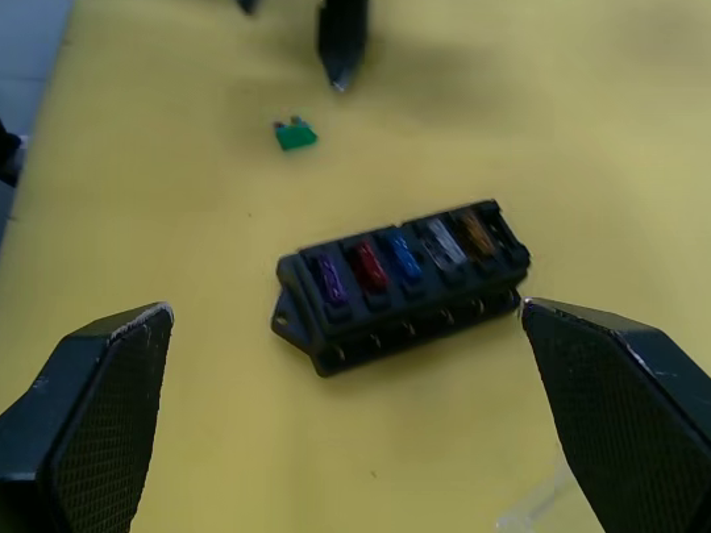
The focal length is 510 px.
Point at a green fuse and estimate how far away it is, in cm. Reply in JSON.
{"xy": [296, 136], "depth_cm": 24.7}
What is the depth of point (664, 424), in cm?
6.3
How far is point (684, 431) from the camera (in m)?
0.060
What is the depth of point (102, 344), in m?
0.072
